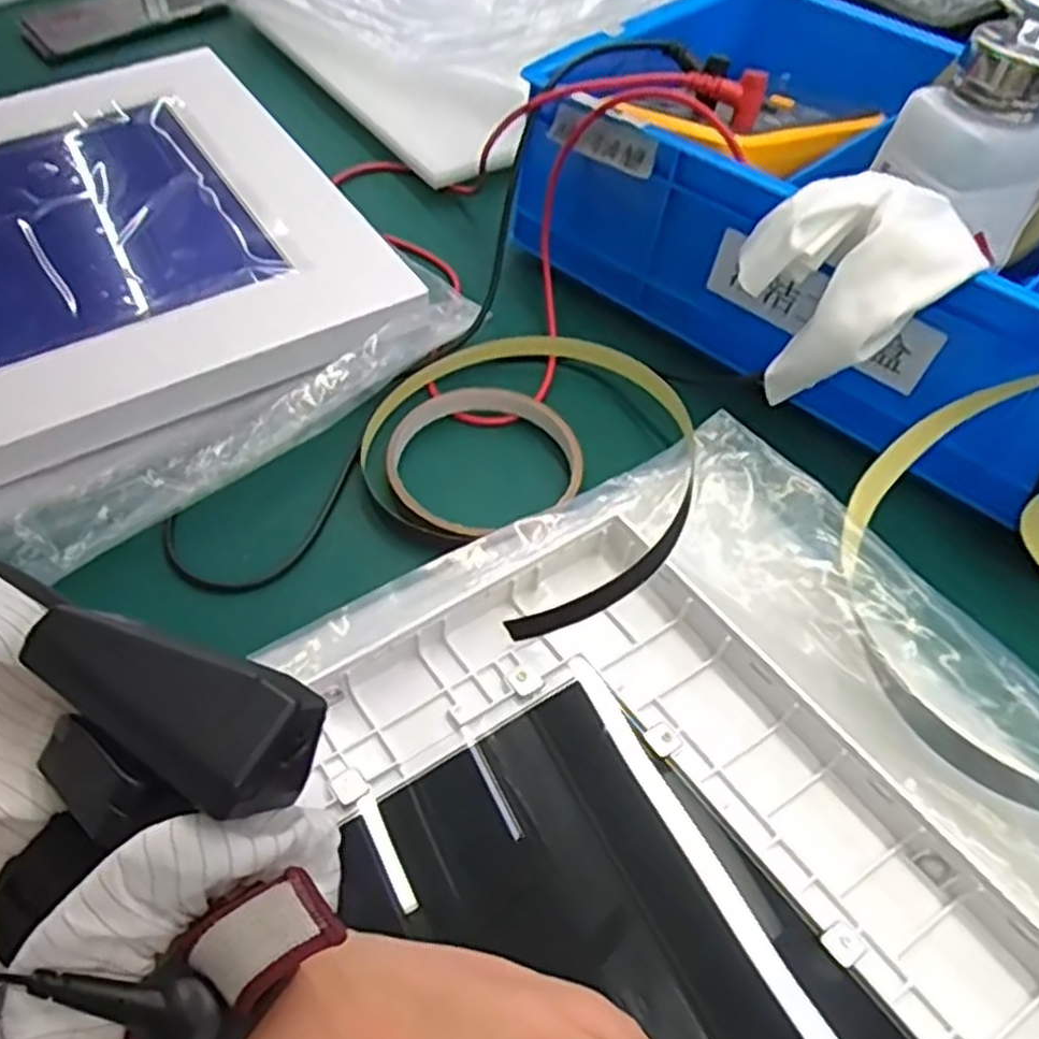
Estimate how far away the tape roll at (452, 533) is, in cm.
34.9
